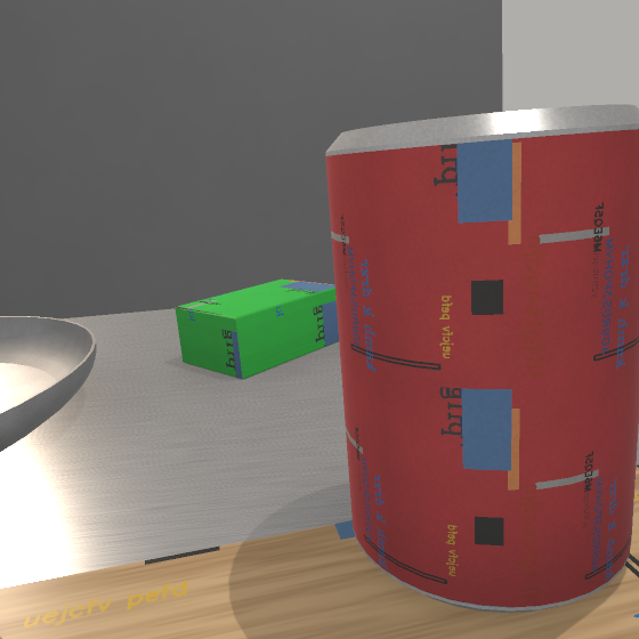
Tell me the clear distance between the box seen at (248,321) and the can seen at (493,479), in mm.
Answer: 126 millimeters.
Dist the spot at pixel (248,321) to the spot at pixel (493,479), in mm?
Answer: 195 millimeters.
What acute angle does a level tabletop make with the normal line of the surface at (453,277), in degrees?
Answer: 0°.
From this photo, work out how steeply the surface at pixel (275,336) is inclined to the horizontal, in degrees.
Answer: 90°.
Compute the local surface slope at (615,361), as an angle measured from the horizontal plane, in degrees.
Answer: 90°.
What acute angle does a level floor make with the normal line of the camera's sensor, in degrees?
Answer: 15°.
